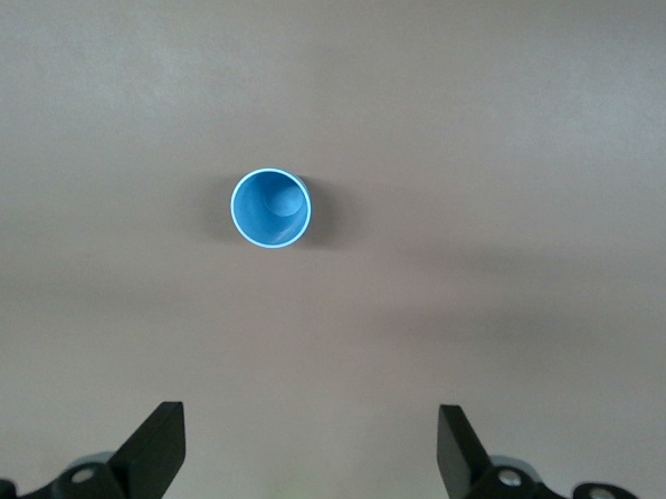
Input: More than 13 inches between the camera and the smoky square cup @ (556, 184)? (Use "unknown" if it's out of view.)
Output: unknown
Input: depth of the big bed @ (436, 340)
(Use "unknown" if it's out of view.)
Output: unknown
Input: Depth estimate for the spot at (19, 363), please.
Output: 23.0 inches
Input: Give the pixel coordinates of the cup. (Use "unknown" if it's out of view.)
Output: (272, 208)
